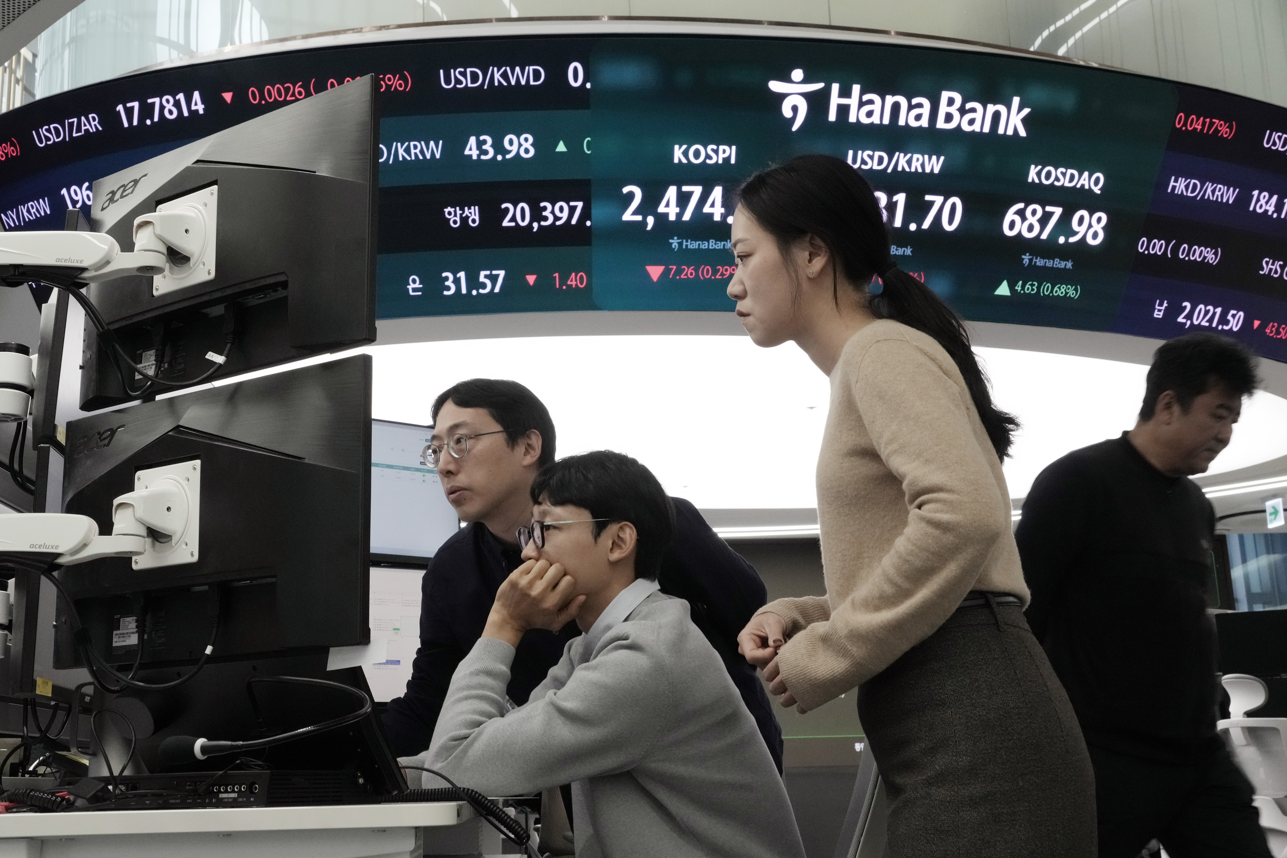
**Question:** How much extra distance from the camera does the black eyeglasses at 541,530 have compared with the beige knit sweater at 895,513? Round it.
**Answer:** Something like 0.4 m.

**Question:** The black acer monitor at 252,248 or the dark navy sweater at 1125,598, which one's closer?
**Answer:** I'd say the black acer monitor.

**Question:** Can you tell me which is farther away, the man in dark sweater at 488,552 or the point at 578,732?
**Answer:** The more distant is the man in dark sweater at 488,552.

**Question:** Find the depth of the point at 490,560. Round it.
**Answer:** Roughly 3.1 m from the viewpoint.

**Question:** What is the true 3D distance from the black eyeglasses at 541,530 to the black acer monitor at 252,248? Round it.
**Answer:** Roughly 0.6 m in a straight line.

**Question:** Work out how far the point at 145,610 is from the camera's viewpoint. Round it.
**Answer:** Estimated at 2.3 m.

